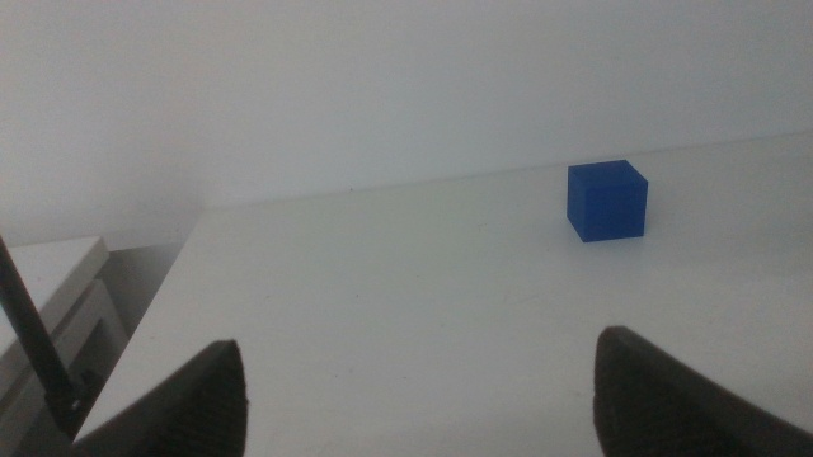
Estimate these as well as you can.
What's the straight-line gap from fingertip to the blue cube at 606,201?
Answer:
Roughly 394 mm.
